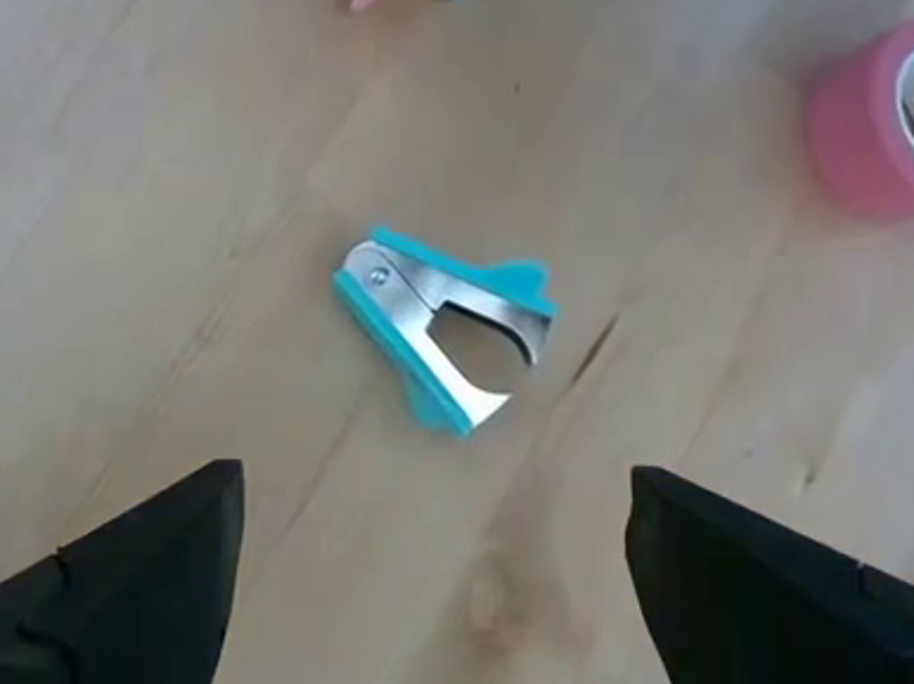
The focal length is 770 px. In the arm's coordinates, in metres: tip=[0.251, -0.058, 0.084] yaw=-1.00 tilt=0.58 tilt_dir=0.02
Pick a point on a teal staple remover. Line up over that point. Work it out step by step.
Teal staple remover: at (396, 280)
Spot straight below the gripper: (283, 484)
Gap right in the picture ~ 0.025 m
Gap up in the picture ~ 0.052 m
Picture right, in the arm's axes = (cos(yaw), sin(yaw)) = (cos(-1.00), sin(-1.00)) = (0.540, -0.841)
Picture up, in the arm's axes = (-sin(yaw), cos(yaw)) = (0.841, 0.540)
Move = gap right * picture right + gap up * picture up = 0.025 * (0.540, -0.841) + 0.052 * (0.841, 0.540) = (0.057, 0.007) m
Goal = tip + move = (0.251, -0.058) + (0.057, 0.007) = (0.308, -0.051) m
Distance to move = sqrt(0.057**2 + 0.007**2) = 0.057 m
Lined up before the move (within 0.02 m)? 0.057 >= 0.02, so no
